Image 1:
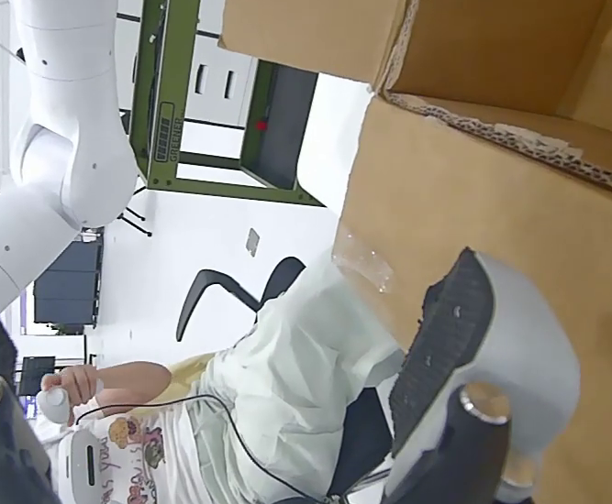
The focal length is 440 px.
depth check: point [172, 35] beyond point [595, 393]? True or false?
true
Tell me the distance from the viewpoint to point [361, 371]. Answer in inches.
26.6
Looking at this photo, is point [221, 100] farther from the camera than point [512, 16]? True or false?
true
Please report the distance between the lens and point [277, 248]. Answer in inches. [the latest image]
79.7
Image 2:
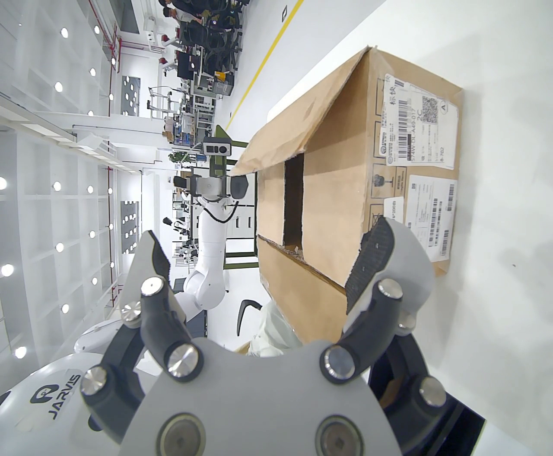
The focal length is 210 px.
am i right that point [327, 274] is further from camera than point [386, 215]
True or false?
true
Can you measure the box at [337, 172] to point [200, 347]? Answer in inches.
8.3
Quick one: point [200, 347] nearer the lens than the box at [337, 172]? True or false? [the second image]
true
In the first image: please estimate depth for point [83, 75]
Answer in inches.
12.3
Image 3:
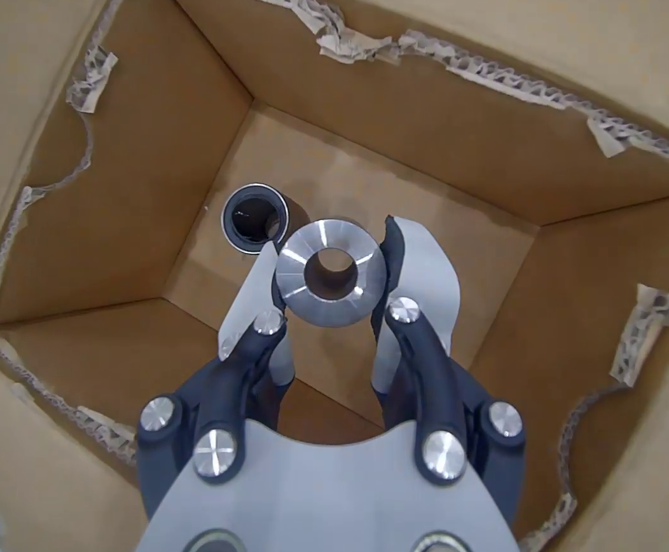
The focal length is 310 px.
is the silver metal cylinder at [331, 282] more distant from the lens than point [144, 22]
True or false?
false
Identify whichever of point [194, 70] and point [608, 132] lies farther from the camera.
point [194, 70]
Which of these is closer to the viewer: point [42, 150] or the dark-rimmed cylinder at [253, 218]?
point [42, 150]
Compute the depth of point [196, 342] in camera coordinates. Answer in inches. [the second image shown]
2.5
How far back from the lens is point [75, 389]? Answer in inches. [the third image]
6.5
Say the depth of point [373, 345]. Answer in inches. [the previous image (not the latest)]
2.4
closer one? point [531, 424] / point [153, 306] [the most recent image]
point [531, 424]
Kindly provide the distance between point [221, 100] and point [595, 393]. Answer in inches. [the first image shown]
73.3
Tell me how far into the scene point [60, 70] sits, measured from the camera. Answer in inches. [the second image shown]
158.2
